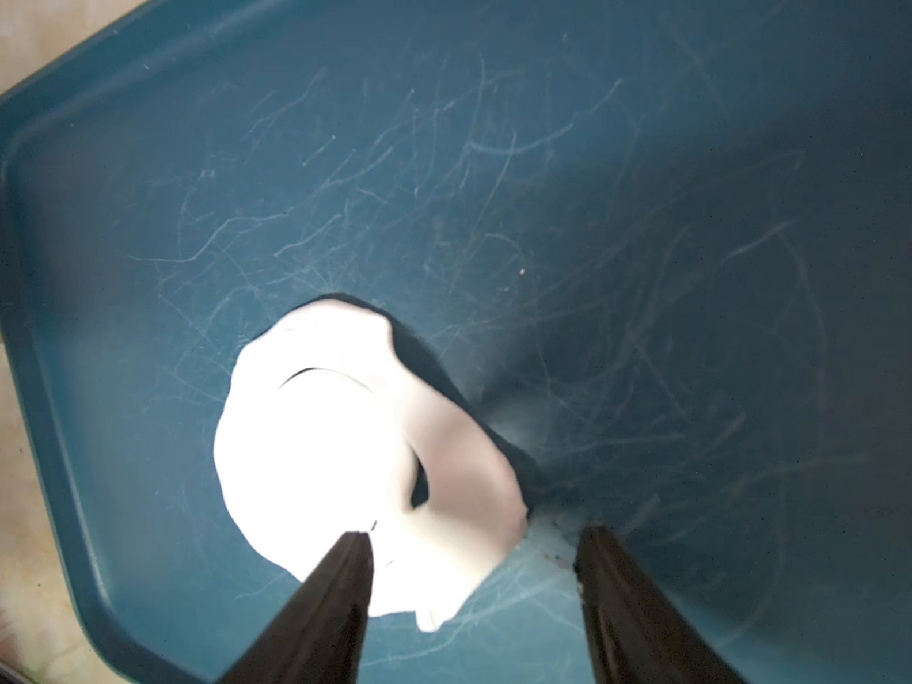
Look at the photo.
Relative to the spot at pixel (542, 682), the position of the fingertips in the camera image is higher.
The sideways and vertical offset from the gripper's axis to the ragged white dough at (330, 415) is 4.6 centimeters to the left and 1.2 centimeters up.
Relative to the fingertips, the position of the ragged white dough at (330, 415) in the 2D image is higher.
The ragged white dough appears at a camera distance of 12.4 centimeters.
